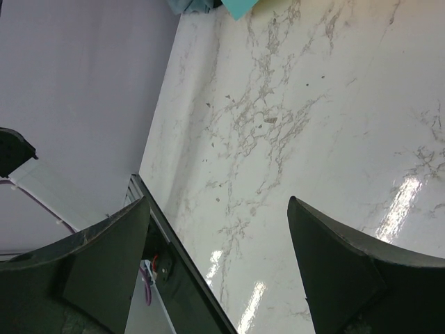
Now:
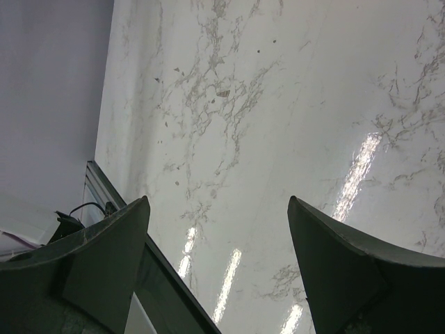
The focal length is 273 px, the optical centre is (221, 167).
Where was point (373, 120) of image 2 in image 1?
[414, 151]
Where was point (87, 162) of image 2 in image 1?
[131, 175]
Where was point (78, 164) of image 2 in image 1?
[121, 176]
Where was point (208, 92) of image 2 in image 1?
[256, 118]
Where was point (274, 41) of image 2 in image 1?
[322, 76]
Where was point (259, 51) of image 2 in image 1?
[307, 85]
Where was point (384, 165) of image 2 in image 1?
[424, 193]
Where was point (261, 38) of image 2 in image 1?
[310, 73]
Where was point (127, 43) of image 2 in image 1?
[183, 71]
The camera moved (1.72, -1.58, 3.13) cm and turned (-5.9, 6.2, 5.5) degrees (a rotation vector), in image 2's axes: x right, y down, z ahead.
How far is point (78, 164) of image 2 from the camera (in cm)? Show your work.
Same point in image 1: (121, 176)
Lens distortion: small
Without the rotation = (121, 176) rotated by (5.9, -6.2, -5.5) degrees = (86, 159)
Parallax in x = 86 - 78 = 8 px, too small to triangulate
Depth by eye ≈ 80.5 cm
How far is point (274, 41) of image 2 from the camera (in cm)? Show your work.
Same point in image 1: (322, 76)
Lens distortion: small
Without the rotation = (322, 76) rotated by (5.9, -6.2, -5.5) degrees = (283, 39)
Parallax in x = 283 - 274 = 9 px, too small to triangulate
Depth by eye ≈ 29.3 cm
